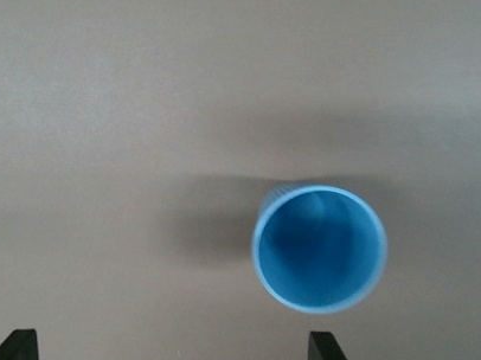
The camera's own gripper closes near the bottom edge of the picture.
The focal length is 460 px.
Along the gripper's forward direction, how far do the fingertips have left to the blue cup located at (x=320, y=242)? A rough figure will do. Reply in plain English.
21 cm more.
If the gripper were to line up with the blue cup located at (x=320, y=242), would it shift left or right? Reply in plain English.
Looks like right.
